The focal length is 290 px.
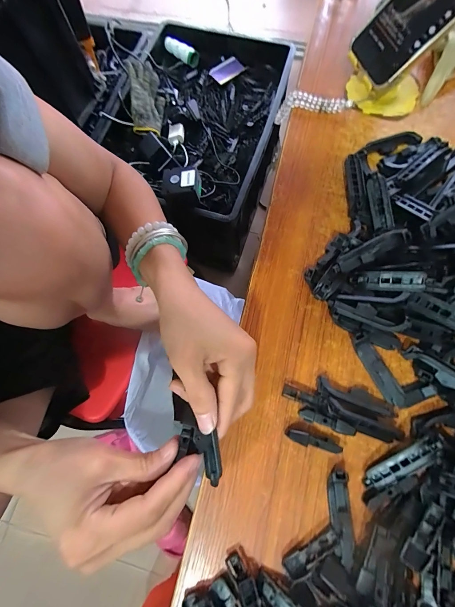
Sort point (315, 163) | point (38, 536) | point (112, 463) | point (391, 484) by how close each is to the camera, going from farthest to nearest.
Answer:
point (38, 536)
point (315, 163)
point (391, 484)
point (112, 463)

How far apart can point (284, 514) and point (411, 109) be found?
0.492 m

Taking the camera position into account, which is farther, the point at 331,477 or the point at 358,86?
the point at 358,86

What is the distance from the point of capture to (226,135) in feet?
2.627

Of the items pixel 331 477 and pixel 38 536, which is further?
pixel 38 536

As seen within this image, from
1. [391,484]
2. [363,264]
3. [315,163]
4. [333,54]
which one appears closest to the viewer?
[391,484]

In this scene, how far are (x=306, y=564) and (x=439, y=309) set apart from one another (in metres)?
0.252

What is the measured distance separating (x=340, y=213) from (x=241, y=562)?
35.8 centimetres

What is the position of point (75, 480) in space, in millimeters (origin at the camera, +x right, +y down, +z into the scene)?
(-94, 110, 180)

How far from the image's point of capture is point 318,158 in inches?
14.36

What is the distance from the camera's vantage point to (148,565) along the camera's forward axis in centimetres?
74.5

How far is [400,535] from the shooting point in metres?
0.239

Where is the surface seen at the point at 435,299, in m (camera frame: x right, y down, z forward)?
(0.196, -0.004, 0.274)

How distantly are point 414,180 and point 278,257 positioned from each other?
6.71 inches

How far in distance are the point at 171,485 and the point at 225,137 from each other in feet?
2.749

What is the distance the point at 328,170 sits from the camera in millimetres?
355

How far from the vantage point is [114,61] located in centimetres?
87.7

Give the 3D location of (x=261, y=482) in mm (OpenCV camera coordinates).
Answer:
(30, 163, 264)

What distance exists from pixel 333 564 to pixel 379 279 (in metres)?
0.251

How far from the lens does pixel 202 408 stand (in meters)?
0.207

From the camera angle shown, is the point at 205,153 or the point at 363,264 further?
the point at 205,153

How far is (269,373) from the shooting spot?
29.4 centimetres

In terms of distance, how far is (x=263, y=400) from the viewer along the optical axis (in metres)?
0.285
